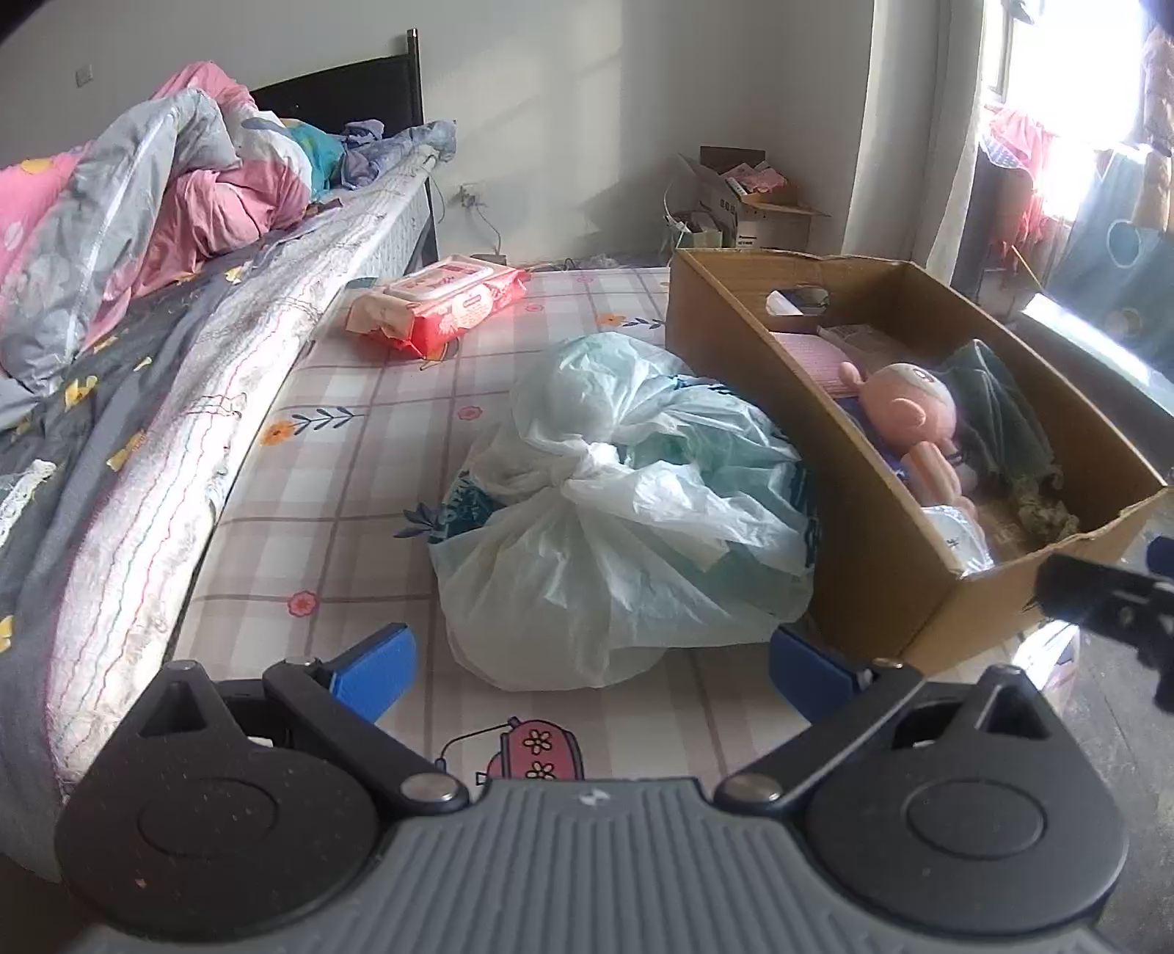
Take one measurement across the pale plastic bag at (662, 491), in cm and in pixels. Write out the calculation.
True size: about 20.9 cm
Edges: (432, 557), (797, 453)
Apparent size = sqrt((797 - 432)^2 + (557 - 453)^2) = 380 px
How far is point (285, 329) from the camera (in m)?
0.50
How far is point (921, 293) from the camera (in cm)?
47.3
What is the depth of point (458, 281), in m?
0.55
